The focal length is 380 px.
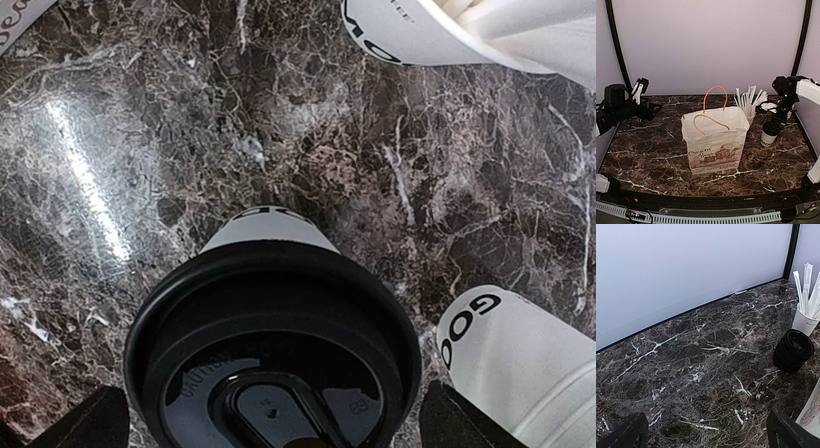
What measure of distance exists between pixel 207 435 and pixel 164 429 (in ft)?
0.041

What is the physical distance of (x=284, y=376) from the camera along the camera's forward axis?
0.289 feet

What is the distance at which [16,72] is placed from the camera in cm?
16.7

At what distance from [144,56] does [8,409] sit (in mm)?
299

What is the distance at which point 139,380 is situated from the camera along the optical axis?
0.094m

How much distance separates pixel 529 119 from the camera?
0.657ft

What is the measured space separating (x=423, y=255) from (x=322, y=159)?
83 mm

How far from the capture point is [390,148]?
199mm

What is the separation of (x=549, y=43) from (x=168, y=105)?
17.1cm

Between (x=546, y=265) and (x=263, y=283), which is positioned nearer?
(x=263, y=283)

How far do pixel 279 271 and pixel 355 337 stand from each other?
0.080 ft

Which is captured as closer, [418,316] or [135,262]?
[135,262]

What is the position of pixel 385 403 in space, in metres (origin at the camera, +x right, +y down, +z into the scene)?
(0.024, 0.048, 0.094)

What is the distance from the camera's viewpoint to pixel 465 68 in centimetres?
18.9

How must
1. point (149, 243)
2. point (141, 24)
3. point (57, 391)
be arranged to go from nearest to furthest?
point (141, 24) < point (149, 243) < point (57, 391)

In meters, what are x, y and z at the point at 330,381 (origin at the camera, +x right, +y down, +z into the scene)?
(0.009, 0.039, 0.090)

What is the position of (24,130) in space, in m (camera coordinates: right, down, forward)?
(-0.157, -0.054, 0.177)

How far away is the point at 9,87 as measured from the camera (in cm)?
16.8

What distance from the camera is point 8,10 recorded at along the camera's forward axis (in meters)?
0.129

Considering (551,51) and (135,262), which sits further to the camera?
(135,262)

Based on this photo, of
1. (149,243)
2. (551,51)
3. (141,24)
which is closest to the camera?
(551,51)

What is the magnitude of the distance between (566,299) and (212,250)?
27.4 centimetres

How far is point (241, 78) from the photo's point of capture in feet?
0.598
